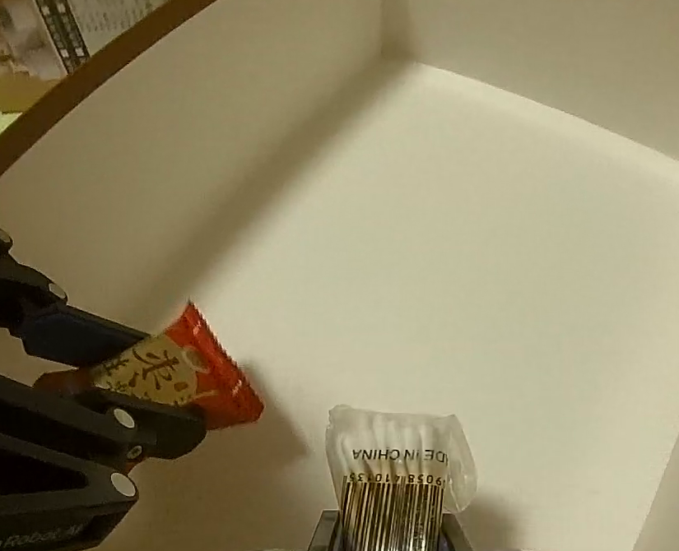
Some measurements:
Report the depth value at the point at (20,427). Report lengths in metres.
0.121 metres or so.
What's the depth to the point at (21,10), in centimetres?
Looks like 32.9 centimetres.
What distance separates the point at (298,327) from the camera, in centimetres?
Looks like 26.6 centimetres.
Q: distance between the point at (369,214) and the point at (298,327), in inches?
Straight line: 2.8 inches.
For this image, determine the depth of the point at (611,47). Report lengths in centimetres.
I'd say 28.7 centimetres.
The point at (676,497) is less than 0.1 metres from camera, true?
no
